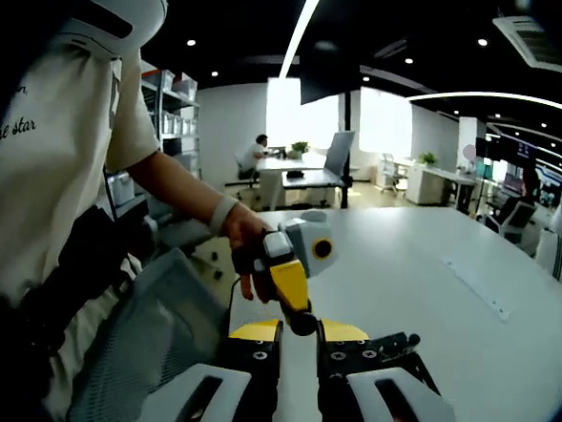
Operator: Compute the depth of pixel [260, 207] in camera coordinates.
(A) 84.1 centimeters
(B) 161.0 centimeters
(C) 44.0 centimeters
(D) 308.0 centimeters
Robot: (D)
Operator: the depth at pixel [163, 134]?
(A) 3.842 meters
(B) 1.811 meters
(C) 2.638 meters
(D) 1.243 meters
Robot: (B)
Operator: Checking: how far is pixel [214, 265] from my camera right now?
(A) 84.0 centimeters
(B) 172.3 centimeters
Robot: (B)
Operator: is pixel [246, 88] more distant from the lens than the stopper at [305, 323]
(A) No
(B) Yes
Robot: (B)
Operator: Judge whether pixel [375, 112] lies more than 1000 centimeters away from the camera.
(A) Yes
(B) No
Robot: (B)
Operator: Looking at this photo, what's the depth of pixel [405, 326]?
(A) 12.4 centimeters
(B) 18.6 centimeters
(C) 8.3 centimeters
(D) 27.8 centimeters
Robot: (D)
